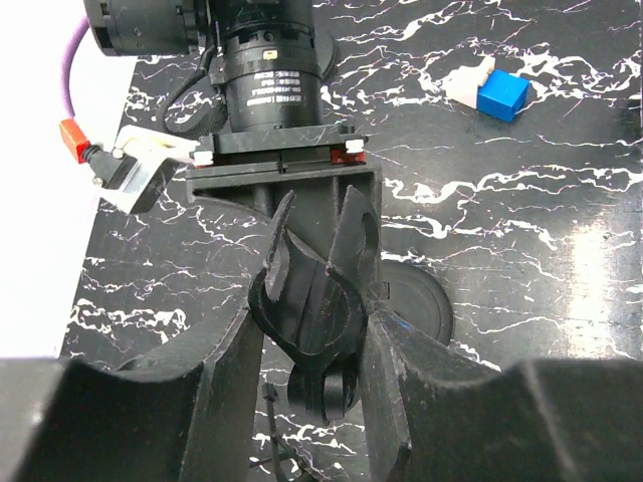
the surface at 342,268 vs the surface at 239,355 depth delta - 1.7 inches
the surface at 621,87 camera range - 15.3 inches
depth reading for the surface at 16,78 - 20.4 inches
